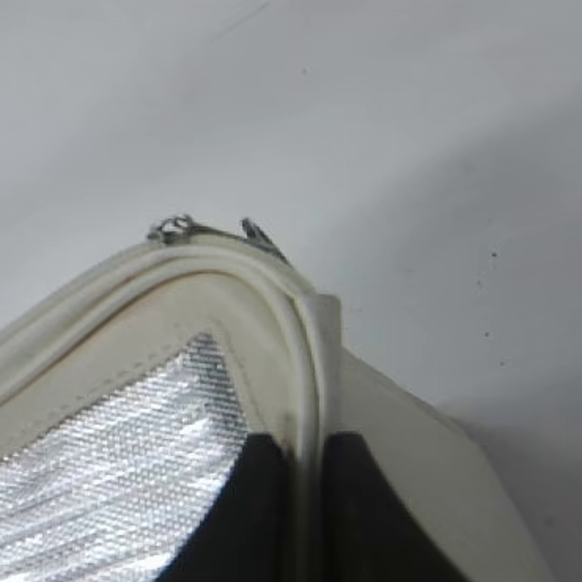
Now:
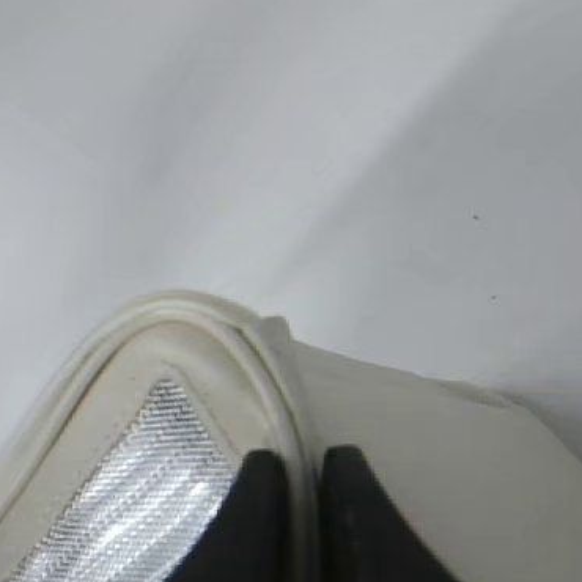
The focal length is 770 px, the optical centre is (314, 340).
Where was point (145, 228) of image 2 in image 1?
[168, 151]
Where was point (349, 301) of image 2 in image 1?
[351, 303]
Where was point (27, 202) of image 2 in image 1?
[51, 74]
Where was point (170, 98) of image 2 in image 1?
[241, 35]
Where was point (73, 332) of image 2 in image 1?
[54, 223]
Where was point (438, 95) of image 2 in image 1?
[508, 145]
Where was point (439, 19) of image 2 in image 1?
[536, 75]
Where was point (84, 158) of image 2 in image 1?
[128, 56]
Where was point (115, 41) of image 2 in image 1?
out of view
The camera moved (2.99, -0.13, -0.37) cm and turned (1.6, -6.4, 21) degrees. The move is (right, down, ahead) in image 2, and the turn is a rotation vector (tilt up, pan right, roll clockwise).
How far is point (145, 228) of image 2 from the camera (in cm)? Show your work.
In image 1: (168, 151)
Lens distortion: small
Without the rotation = (168, 151) rotated by (-1.6, 6.4, -21) degrees = (202, 224)
Parallax in x = 202 - 145 = 57 px
Pixels from centre = 202 - 314 = -112 px
Depth = (focal length · move right - pixels from centre · move ahead) / parallax = (770 · 2.99 - (-112) · (-0.37)) / 57 = (2302.3 - 41.44) / 57 = 2260.86 / 57 = 39.7 cm
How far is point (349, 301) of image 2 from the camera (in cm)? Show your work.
In image 1: (351, 303)
Lens distortion: small
Without the rotation = (351, 303) rotated by (-1.6, 6.4, -21) degrees = (424, 297)
Parallax in x = 424 - 349 = 75 px
Pixels from centre = 424 - 314 = 110 px
Depth = (focal length · move right - pixels from centre · move ahead) / parallax = (770 · 2.99 - 110 · (-0.37)) / 75 = (2302.3 - (-40.7)) / 75 = 2343 / 75 = 31.2 cm
